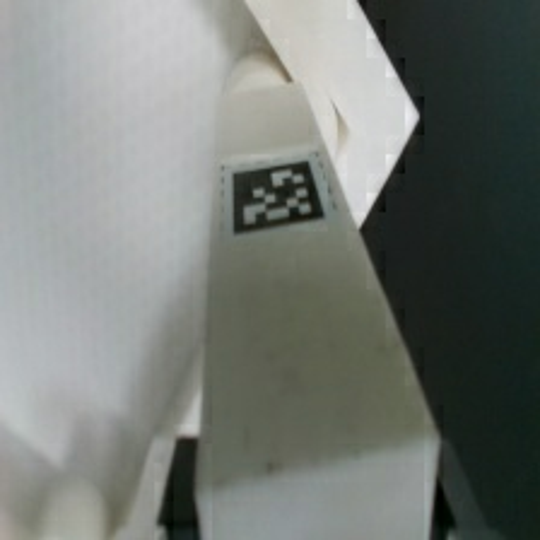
Query: From where this photo was taken, how far away is the spot at (235, 61) (cm)? Digits only.
Result: 16.8
Query: How much distance separates the camera from the spot at (150, 398) (cm)? Digits only.
Result: 20.3
Query: From the camera, how far is the spot at (191, 145) (cm)? Digits only.
Result: 17.4
Query: please estimate depth for the spot at (394, 196)
Give it in cm. Digits only.
Result: 19.2
Query: Tell me the distance from the viewpoint to the spot at (71, 189). Give it in cm. Digits only.
Result: 17.4
Query: What's the depth of the spot at (507, 191) in this frame (cm)? Digits only.
Result: 19.8
